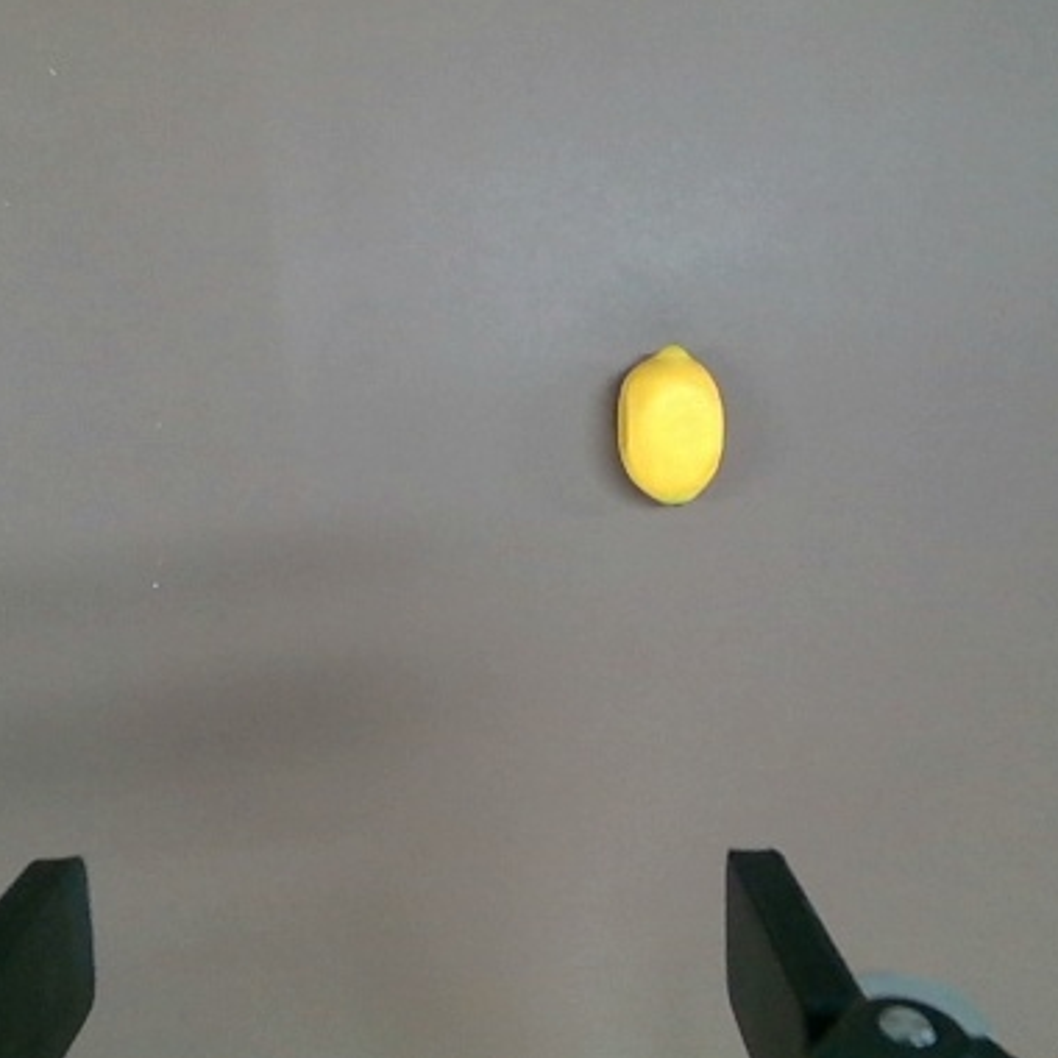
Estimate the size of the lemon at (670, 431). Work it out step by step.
Physical size ≈ 8.9 cm
Edges: (670, 346), (670, 502)
Size in pixels = 502 - 346 = 156 px
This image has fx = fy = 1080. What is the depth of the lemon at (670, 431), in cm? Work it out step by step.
Distance from the camera = focal length × physical size / size in pixels = 1080 × 8.9 / 156 = 61.6 cm
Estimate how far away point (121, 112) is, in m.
0.624
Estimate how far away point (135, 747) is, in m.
0.667
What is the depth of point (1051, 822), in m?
0.692
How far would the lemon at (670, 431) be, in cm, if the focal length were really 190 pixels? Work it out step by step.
Distance from the camera = focal length × physical size / size in pixels = 190 × 8.9 / 156 = 10.8 cm
